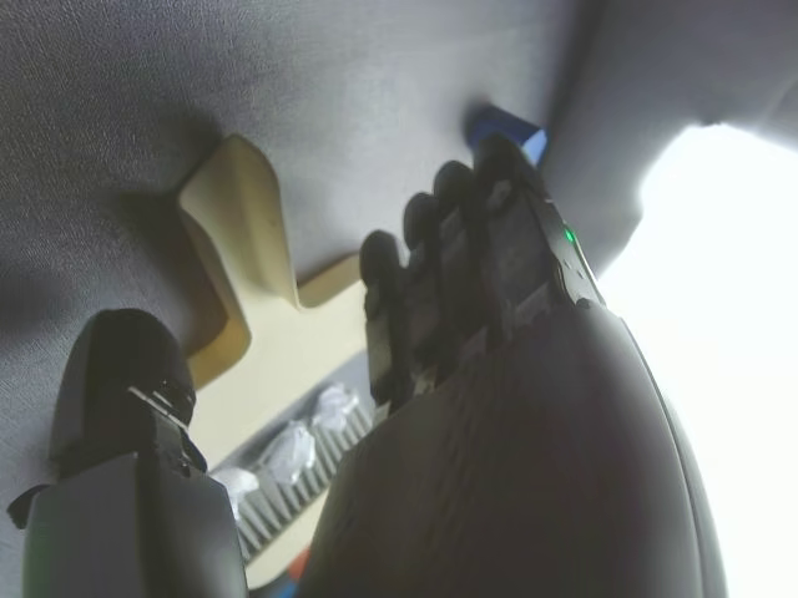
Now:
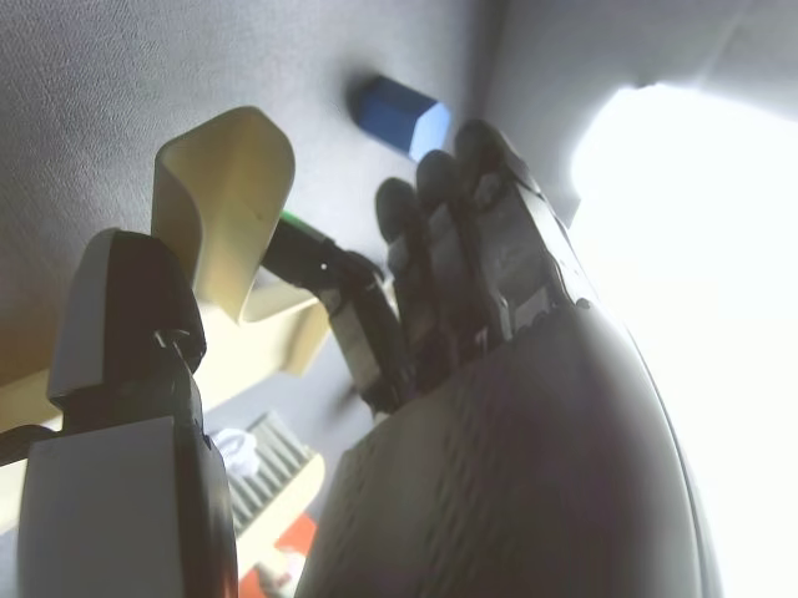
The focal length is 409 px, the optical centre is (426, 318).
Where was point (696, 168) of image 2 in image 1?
[751, 197]
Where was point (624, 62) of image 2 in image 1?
[693, 103]
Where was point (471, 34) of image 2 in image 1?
[559, 71]
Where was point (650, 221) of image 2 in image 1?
[705, 240]
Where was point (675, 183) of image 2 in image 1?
[731, 209]
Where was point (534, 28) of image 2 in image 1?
[613, 67]
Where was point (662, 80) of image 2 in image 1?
[726, 120]
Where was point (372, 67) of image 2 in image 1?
[485, 99]
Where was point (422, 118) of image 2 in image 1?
[526, 143]
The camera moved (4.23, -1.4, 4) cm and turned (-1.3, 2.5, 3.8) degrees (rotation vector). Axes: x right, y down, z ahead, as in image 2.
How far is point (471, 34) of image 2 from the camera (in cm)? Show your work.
Same point in image 1: (559, 71)
Lens distortion: small
With the camera's turn undone = (559, 71) rotated by (1.3, -2.5, -3.8) degrees = (524, 54)
Disparity in x = 524 - 471 = 53 px
Pixels from centre = 524 - 426 = 98 px
Depth = (focal length * move right - pixels from centre * move ahead) / disparity = (409 * 4.23 - 98 * 4) / 53 = (1730.07 - 392) / 53 = 1338.07 / 53 = 25.2 cm
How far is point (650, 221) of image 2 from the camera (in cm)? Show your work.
Same point in image 1: (705, 240)
Lens distortion: small
With the camera's turn undone = (705, 240) rotated by (1.3, -2.5, -3.8) degrees = (675, 215)
Disparity in x = 675 - 650 = 25 px
Pixels from centre = 675 - 426 = 249 px
Depth = (focal length * move right - pixels from centre * move ahead) / disparity = (409 * 4.23 - 249 * 4) / 25 = (1730.07 - 996) / 25 = 734.07 / 25 = 29.4 cm
